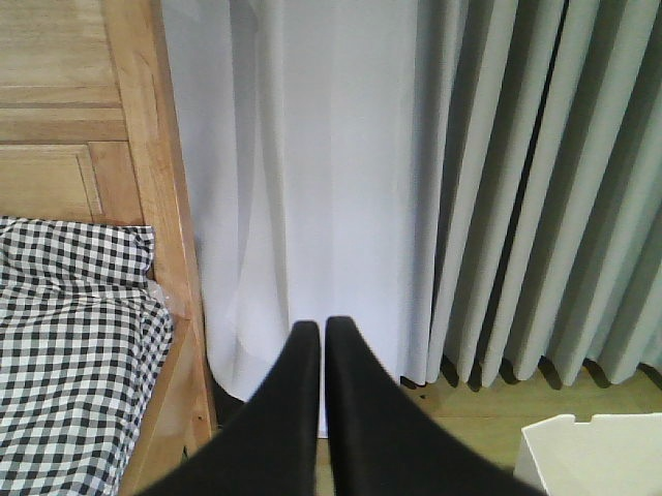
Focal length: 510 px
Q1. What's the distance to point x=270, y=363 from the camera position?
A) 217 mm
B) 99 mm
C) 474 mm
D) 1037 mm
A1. D)

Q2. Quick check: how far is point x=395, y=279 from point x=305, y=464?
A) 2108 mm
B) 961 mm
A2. B)

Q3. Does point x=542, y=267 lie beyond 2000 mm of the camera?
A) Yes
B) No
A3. B)

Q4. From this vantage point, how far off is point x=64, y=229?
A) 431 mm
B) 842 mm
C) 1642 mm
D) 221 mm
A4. B)

